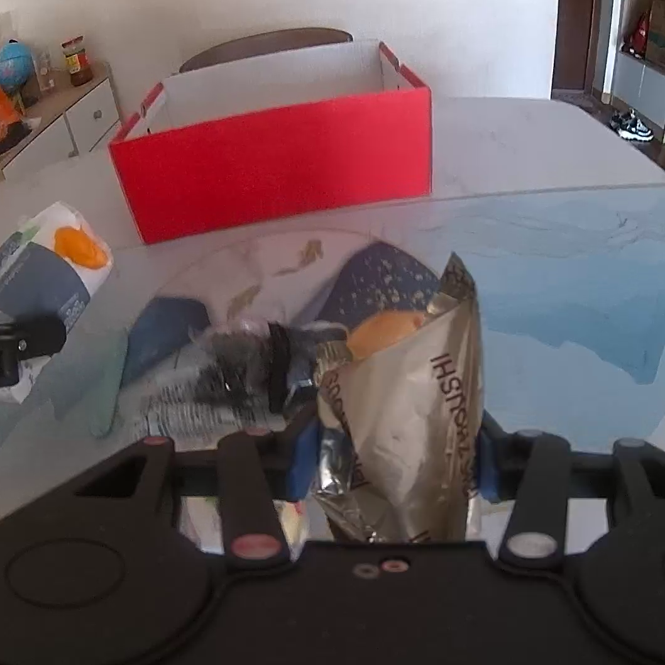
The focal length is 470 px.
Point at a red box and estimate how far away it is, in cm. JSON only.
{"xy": [279, 135], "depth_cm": 35.4}
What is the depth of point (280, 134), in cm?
35.5
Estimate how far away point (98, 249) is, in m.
0.224
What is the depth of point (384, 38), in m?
1.126
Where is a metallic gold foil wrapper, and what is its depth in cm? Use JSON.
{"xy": [401, 413], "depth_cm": 10.8}
